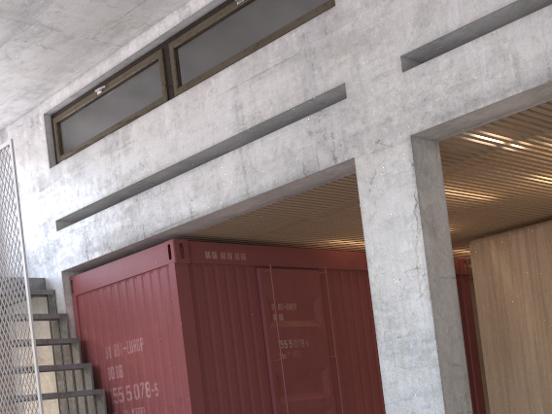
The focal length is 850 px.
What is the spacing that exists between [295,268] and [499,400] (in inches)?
115

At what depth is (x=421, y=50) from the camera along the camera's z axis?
6.14 meters

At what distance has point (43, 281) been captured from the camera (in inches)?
381

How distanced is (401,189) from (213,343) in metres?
2.99

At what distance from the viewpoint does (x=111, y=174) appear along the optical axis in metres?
8.81

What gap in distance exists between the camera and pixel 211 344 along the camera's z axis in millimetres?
8207

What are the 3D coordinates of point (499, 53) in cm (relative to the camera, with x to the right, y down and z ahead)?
(141, -94, 561)

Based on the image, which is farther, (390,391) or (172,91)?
(172,91)

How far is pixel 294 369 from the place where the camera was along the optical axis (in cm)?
882

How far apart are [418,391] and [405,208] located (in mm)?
1281

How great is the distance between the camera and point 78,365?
8.83 metres

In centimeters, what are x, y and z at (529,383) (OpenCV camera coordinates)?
(289, 198, 944)

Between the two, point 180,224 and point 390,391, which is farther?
point 180,224

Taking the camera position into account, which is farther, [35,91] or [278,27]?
[35,91]

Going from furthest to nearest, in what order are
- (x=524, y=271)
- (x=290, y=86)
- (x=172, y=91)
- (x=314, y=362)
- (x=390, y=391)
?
1. (x=524, y=271)
2. (x=314, y=362)
3. (x=172, y=91)
4. (x=290, y=86)
5. (x=390, y=391)

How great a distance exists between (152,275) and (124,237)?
0.48 meters

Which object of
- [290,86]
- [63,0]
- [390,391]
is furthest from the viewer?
[63,0]

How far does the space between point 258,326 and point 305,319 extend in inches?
27.3

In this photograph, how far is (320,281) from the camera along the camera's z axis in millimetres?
9468

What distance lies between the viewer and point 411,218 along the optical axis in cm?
600

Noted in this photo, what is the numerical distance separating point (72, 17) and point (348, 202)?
292cm

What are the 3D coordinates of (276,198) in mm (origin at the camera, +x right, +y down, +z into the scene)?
(6, -61, 7379)

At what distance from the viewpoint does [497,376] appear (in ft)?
32.0
